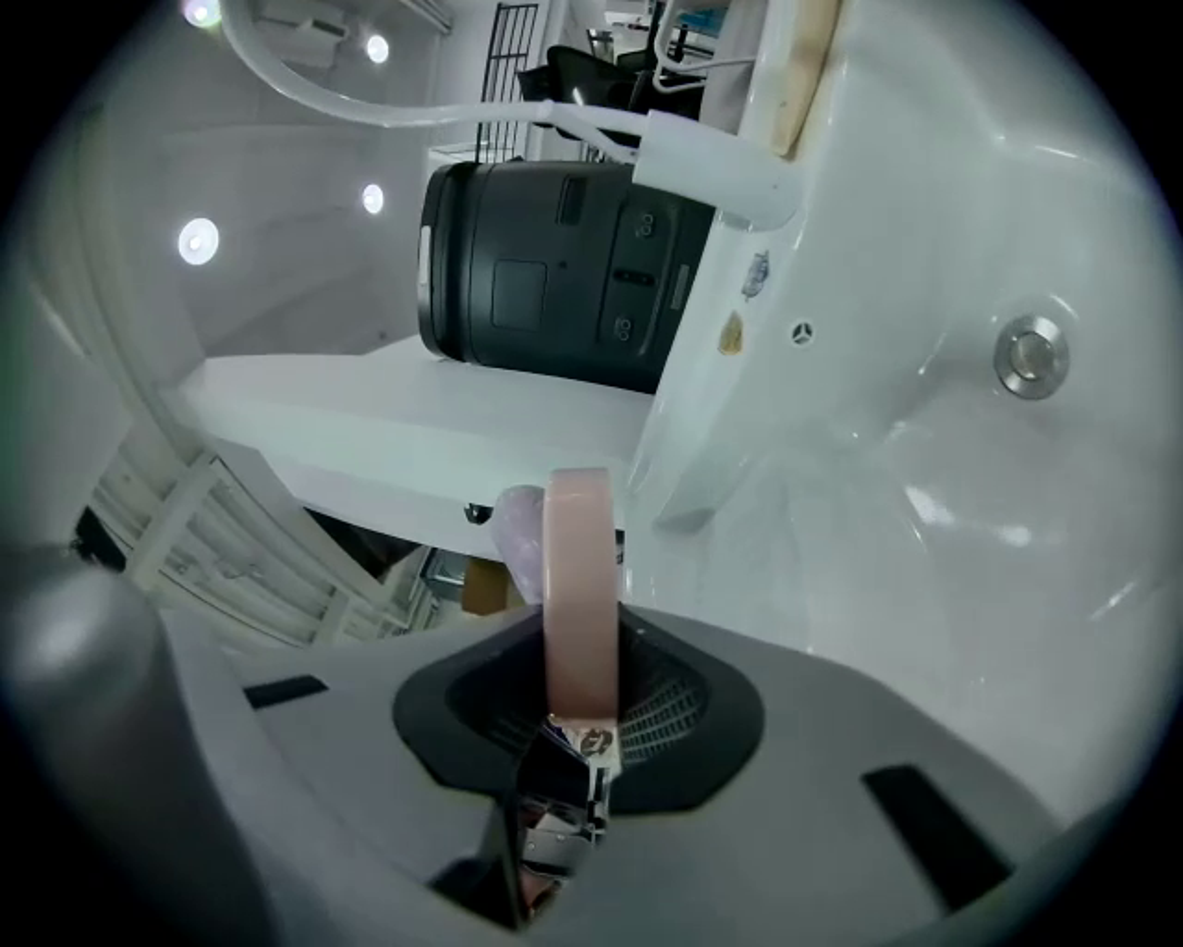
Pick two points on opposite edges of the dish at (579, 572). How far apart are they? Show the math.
Actual span ≈ 2.5 cm
Edges: (543, 601), (617, 599)
Span in the image = √((617 - 543)² + (601 - 599)²) = 74 px
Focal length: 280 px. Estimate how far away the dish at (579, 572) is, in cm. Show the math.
Depth = focal length · actual span / span in the image = 280 · 2.5 / 74 = 9.5 cm
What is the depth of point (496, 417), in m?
0.498
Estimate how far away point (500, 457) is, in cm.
48.7
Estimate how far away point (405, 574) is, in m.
2.899
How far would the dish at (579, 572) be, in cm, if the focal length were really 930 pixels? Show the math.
Depth = focal length · actual span / span in the image = 930 · 2.5 / 74 = 31.4 cm
